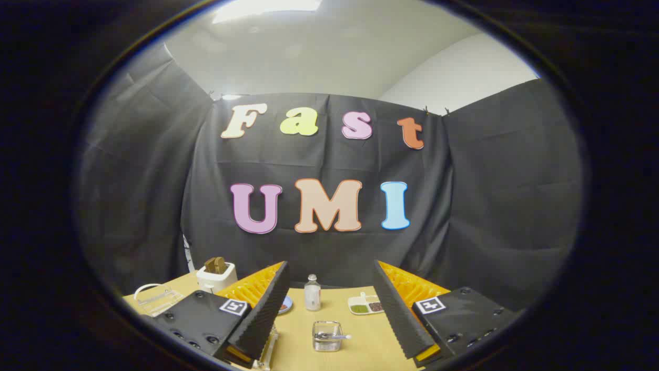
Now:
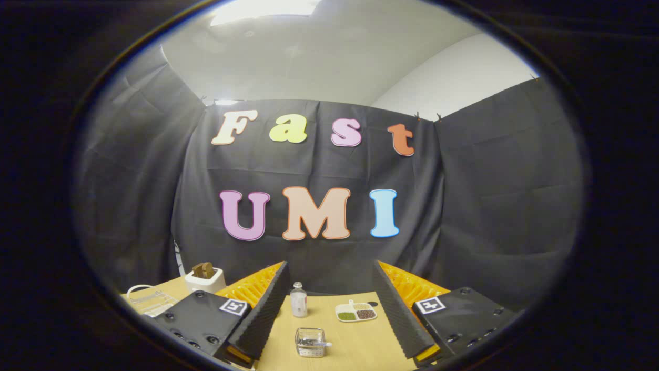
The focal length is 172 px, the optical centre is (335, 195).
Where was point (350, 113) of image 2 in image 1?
[360, 107]
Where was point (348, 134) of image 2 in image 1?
[359, 127]
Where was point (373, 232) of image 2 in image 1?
[384, 224]
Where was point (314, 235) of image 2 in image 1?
[326, 227]
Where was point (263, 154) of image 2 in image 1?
[274, 147]
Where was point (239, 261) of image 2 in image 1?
[250, 255]
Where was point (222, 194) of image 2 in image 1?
[233, 187]
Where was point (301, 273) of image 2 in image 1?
[314, 266]
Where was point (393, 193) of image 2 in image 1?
[403, 185]
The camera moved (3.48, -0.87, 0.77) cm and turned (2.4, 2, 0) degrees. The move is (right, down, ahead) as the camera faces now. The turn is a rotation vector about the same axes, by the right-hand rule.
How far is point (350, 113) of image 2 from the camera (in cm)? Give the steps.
Same point in image 1: (360, 107)
Lens distortion: too large to triangulate
Depth by eye ≈ 113.4 cm
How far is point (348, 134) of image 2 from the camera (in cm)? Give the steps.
Same point in image 1: (359, 127)
Lens distortion: too large to triangulate
Depth by eye ≈ 108.2 cm
